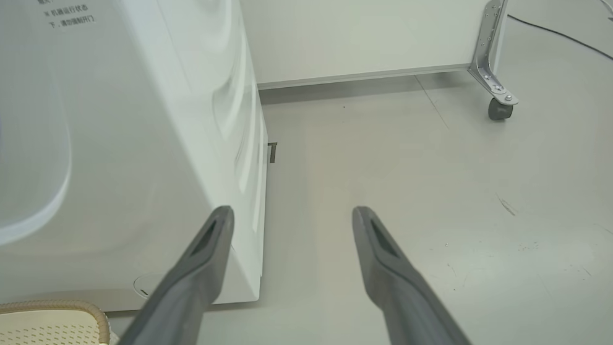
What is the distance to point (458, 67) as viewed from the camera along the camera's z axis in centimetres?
81.1

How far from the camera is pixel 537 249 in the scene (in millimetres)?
489

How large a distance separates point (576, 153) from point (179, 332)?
2.677 ft

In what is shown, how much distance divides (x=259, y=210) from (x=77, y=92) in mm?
341

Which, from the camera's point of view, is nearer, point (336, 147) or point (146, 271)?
point (146, 271)

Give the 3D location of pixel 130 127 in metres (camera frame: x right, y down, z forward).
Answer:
(-0.126, -0.032, 0.207)

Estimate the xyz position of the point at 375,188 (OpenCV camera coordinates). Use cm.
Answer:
(13.2, 3.2, 60.7)

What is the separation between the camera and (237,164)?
376 millimetres

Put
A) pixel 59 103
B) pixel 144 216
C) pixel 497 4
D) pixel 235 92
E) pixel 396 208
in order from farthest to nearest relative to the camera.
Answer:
pixel 497 4
pixel 396 208
pixel 235 92
pixel 144 216
pixel 59 103

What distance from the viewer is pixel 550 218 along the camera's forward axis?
1.745 ft

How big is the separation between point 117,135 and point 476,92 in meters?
0.874

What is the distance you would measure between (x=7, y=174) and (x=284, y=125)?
0.589 meters

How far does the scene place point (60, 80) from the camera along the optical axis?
17.9cm

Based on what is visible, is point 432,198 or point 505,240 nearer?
point 505,240

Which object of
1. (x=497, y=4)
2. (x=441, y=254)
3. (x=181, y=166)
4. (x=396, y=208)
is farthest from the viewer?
(x=497, y=4)

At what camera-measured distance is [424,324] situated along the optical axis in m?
0.065

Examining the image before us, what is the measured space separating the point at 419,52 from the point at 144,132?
0.733 metres

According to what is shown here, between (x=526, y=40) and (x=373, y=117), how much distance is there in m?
0.674

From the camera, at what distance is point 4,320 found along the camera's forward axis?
313 mm

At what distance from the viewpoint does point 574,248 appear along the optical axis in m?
0.487

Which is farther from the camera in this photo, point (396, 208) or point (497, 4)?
point (497, 4)

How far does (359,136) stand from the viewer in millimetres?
731

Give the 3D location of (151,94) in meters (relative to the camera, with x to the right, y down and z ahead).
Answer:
(-0.101, -0.051, 0.193)
